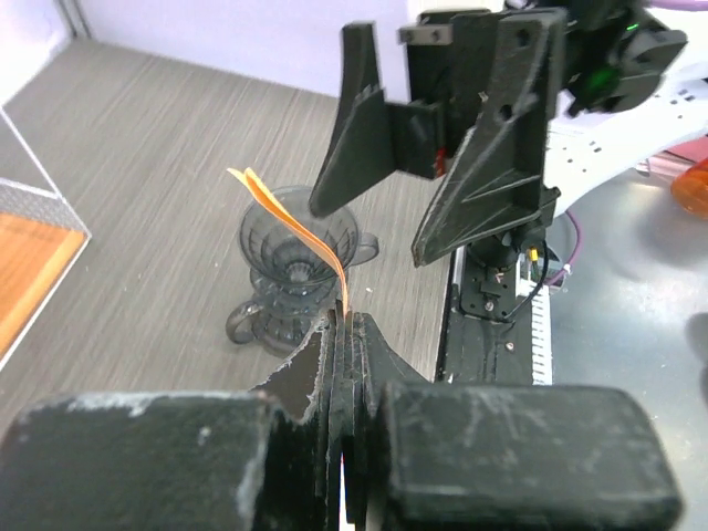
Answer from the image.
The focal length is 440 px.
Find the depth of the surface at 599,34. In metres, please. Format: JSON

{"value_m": 0.283}

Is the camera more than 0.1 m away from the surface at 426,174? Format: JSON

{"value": true}

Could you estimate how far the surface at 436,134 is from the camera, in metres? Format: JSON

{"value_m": 0.276}

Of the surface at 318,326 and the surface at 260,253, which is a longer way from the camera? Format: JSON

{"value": "surface at 260,253"}

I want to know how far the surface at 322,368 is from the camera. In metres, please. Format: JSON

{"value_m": 0.090}

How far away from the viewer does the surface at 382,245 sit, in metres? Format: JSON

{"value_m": 0.586}

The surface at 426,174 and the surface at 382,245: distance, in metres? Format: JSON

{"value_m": 0.291}

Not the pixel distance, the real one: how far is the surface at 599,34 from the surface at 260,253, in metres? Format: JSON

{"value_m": 0.302}

